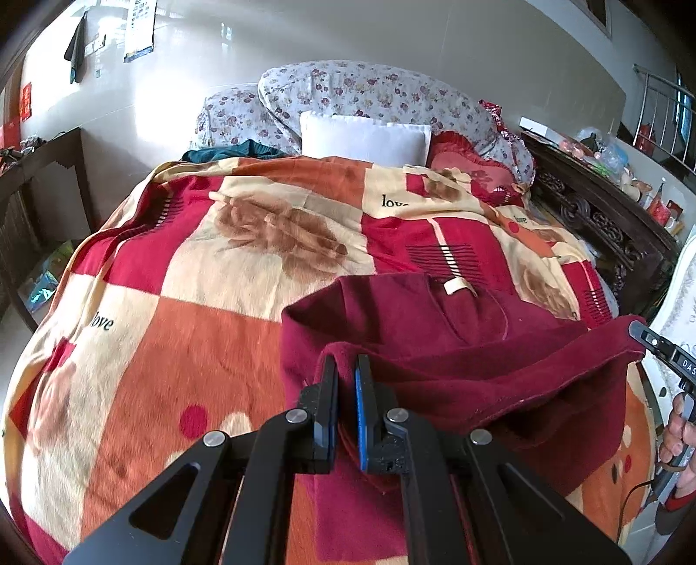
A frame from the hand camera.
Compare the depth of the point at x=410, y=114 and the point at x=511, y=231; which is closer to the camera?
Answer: point at x=511, y=231
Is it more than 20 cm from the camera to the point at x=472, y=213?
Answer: yes
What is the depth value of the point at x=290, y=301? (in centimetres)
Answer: 26.5
